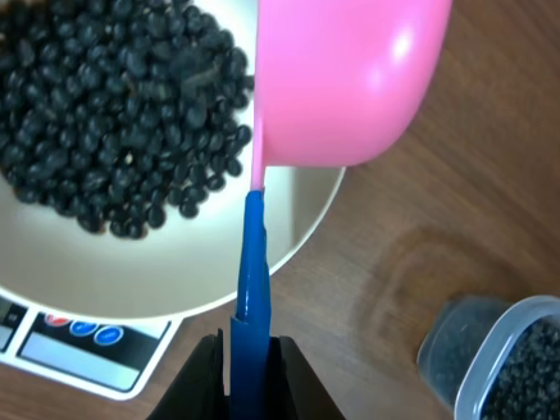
Along the camera's viewing axis, the spot at pixel (364, 190) is 0.30 m out.
Along the camera's viewing axis, the spot at pixel (194, 309) is 0.16 m out.
Along the camera's viewing axis, the spot at pixel (241, 346) is 0.08 m out.
Along the camera's viewing axis, the spot at pixel (511, 215) is 0.35 m out.
Along the camera's viewing axis, the spot at pixel (487, 205) is 0.34 m out.
Along the camera's viewing axis, the spot at pixel (386, 223) is 0.31 m out.
